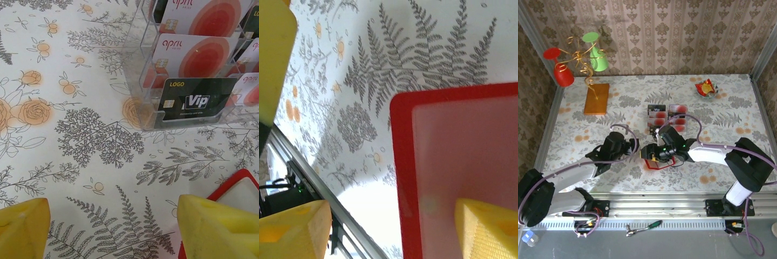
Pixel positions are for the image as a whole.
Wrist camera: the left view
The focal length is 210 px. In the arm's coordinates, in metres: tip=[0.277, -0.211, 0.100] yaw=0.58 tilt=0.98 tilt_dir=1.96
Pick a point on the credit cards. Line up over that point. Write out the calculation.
Credit cards: at (194, 54)
Going straight down, the gripper lands at: (85, 223)
Offset right in the image ≈ 0.086 m
Offset up in the image ≈ 0.141 m
Image right, in the arm's axes = (cos(yaw), sin(yaw)) = (cos(0.58), sin(0.58)) = (0.836, 0.548)
Image up, in the arm's axes = (-sin(yaw), cos(yaw)) = (-0.548, 0.836)
Move = offset right · image right + offset up · image up = 0.086 · (0.836, 0.548) + 0.141 · (-0.548, 0.836) = (-0.005, 0.165) m
Target = tip + move = (0.277, -0.211) + (-0.005, 0.165) = (0.272, -0.046) m
Length of the move = √((-0.005)² + 0.165²) = 0.165 m
Lined up before the move (within 0.02 m)? 0.165 ≥ 0.02, so no
